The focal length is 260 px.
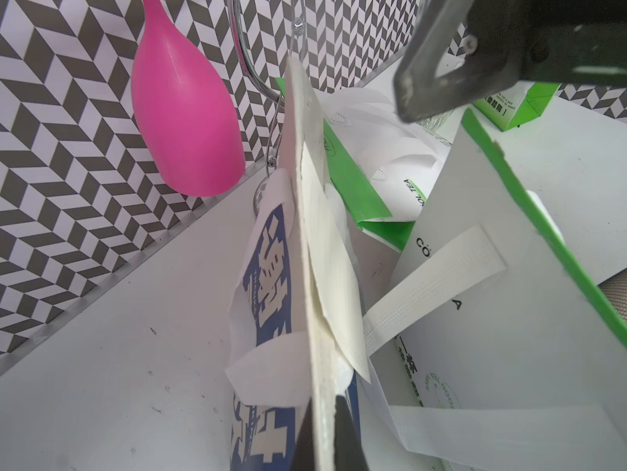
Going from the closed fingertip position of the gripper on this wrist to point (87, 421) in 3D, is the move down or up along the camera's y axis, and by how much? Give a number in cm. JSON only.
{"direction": "down", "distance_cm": 15.4}

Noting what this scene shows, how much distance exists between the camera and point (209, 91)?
8.67 inches

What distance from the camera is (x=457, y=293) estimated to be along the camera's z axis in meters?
0.12

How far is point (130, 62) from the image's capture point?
32.2cm

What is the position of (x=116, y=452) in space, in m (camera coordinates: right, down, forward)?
(-0.228, 0.234, 0.290)

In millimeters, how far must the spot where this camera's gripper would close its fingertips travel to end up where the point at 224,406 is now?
278

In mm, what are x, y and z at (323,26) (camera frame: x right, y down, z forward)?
(20, -339, 481)

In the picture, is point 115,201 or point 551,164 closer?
point 115,201

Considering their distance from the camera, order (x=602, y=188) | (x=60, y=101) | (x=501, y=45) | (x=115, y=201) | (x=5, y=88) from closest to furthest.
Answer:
1. (x=501, y=45)
2. (x=5, y=88)
3. (x=60, y=101)
4. (x=115, y=201)
5. (x=602, y=188)

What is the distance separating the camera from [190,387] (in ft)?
1.05

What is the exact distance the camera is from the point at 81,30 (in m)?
0.28

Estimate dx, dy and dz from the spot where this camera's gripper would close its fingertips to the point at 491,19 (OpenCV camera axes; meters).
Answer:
(0.069, -0.137, 0.017)

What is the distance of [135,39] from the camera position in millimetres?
315

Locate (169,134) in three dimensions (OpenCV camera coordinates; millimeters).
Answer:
(-119, -77, 226)

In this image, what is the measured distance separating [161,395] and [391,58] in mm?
798

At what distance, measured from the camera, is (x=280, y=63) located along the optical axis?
0.46 m

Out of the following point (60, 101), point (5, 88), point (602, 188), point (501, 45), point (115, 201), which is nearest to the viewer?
point (501, 45)

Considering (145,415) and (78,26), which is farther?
(145,415)

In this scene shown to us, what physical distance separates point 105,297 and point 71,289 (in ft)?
0.17

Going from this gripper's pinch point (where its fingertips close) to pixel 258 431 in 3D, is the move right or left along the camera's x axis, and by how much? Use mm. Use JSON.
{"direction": "left", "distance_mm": 31}

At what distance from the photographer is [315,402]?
0.229ft

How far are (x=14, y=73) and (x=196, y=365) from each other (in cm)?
33.2

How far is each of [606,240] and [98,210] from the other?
0.74 metres

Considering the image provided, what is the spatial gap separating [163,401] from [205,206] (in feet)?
0.94

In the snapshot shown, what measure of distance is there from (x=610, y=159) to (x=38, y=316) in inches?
37.65

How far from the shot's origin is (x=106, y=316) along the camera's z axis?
0.38m

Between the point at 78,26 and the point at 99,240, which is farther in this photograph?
the point at 99,240
